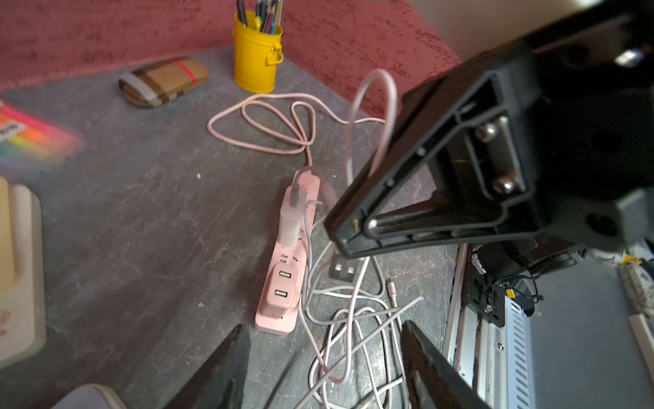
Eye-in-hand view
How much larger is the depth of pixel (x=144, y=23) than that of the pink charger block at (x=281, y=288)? 22.5 centimeters
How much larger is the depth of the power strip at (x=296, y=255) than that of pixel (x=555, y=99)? 22.1 centimeters
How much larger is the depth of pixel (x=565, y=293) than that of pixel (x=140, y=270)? 20.5 centimeters
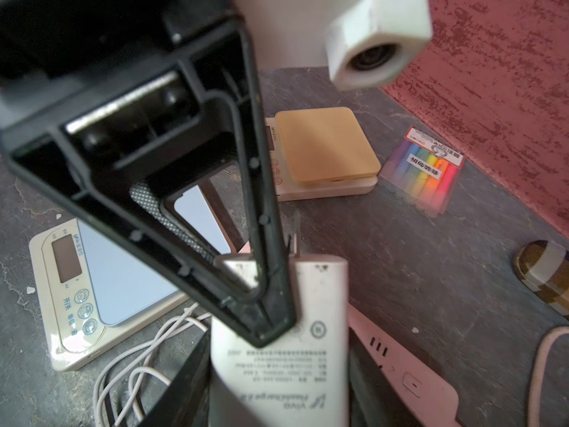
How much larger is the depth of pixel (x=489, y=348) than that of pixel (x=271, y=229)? 20.4 centimeters
